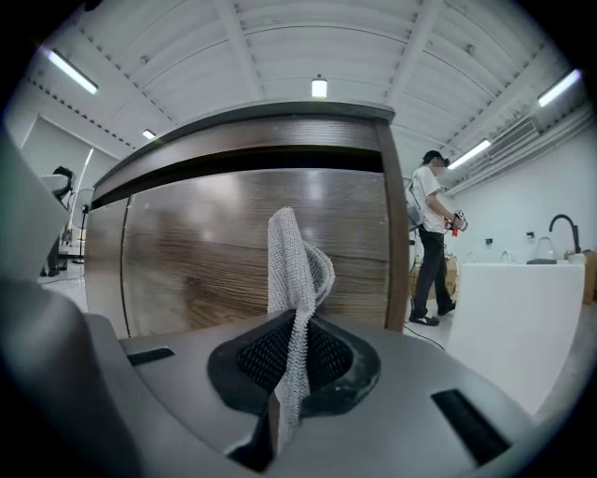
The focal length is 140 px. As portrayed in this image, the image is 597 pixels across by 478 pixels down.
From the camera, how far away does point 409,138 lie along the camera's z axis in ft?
6.493

